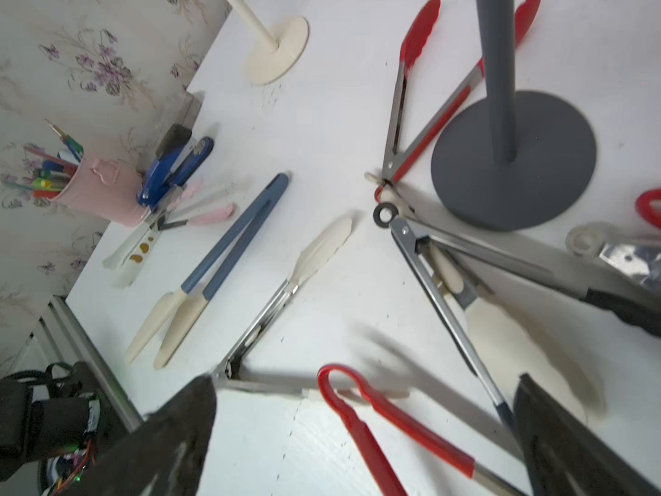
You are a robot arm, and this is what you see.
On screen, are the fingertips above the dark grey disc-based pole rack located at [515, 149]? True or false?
False.
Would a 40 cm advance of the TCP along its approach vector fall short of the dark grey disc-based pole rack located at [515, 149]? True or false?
False.
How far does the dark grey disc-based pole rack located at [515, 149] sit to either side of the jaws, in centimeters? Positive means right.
+13.8
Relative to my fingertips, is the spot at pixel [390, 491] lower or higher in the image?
Lower.
